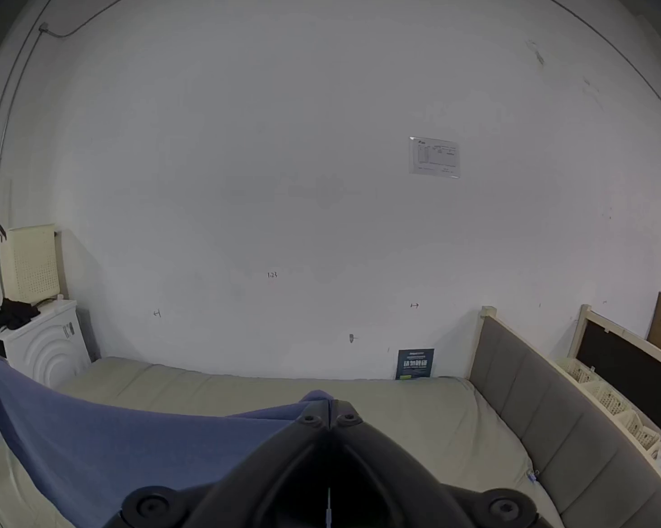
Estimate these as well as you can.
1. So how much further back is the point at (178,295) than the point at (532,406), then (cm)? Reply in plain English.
Around 54.1 centimetres, I think.
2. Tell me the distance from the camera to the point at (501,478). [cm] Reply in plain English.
Its depth is about 43.7 centimetres.
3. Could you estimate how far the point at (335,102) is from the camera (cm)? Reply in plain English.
Looks like 94.0 centimetres.
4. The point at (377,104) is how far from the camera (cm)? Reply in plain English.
I'd estimate 93.5 centimetres.
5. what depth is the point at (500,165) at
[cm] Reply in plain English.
Depth: 95.0 centimetres.
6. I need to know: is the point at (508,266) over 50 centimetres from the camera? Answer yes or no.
yes
